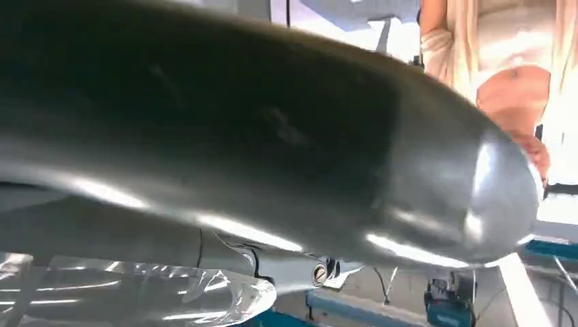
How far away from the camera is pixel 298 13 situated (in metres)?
2.998

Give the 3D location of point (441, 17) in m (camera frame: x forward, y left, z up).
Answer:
(0.927, -0.480, 0.469)

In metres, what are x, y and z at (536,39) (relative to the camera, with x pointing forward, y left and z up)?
(0.740, -0.625, 0.317)

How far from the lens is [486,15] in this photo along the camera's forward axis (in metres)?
0.789

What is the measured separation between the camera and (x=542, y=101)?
776 mm

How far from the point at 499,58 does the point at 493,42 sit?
4.8cm

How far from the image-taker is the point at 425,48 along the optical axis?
3.109 ft

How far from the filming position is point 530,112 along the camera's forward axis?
79.0 cm

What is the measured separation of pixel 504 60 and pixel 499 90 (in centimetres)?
7.9

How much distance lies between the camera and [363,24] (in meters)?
3.414

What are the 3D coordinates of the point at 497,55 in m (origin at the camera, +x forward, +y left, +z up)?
(0.793, -0.565, 0.298)

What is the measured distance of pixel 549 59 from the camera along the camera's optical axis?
0.747 metres

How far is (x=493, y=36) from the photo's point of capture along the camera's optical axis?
78.5 centimetres

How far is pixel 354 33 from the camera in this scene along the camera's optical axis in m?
3.786
